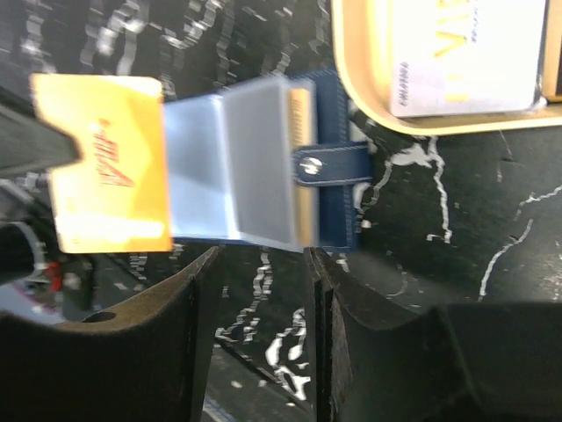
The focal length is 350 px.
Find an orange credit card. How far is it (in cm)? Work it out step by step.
Location: (110, 195)
Edges: (95, 76), (107, 252)
Apparent size = √((107 − 95)² + (252 − 76)²) = 176 px
Actual size ≈ 8.4 cm
Distance = focal length × actual size ÷ apparent size = 350 × 8.4 ÷ 176 = 16.7 cm
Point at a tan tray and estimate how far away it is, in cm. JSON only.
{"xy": [362, 26], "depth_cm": 15.7}
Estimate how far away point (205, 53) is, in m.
0.225
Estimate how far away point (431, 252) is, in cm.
18.2
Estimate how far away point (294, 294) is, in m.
0.234
